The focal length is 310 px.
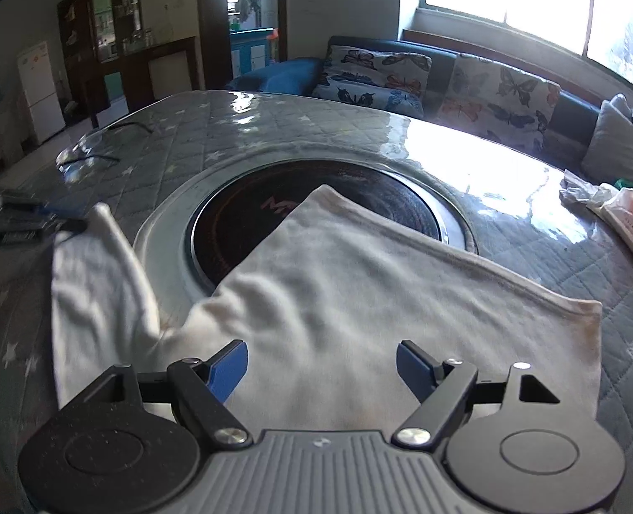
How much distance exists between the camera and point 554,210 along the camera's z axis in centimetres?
30.4

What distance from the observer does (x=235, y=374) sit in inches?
4.53

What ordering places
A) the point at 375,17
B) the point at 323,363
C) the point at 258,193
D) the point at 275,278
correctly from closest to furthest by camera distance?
the point at 323,363, the point at 275,278, the point at 258,193, the point at 375,17

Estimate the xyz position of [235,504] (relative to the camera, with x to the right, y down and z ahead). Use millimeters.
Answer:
(-13, 37, 34)

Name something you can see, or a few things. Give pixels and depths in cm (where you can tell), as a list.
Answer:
- cream shirt (385,307): 20.4 cm
- pink-and-white packet (627,228)
- blue sofa (279,70): 136.9 cm

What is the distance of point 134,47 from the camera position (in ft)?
6.455

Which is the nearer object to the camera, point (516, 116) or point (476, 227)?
point (476, 227)

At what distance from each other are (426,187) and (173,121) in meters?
0.467

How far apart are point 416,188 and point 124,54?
3.031 m

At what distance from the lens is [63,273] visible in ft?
0.719

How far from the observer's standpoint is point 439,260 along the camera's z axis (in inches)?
9.33

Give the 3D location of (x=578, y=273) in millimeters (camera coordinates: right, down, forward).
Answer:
(263, 13, 227)

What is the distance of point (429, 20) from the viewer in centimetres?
171.0

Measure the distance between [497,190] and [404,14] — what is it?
194.0 centimetres

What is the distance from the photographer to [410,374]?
11.3 cm

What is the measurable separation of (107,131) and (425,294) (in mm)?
671

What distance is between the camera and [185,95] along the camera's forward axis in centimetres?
65.4

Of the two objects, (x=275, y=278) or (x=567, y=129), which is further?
(x=567, y=129)
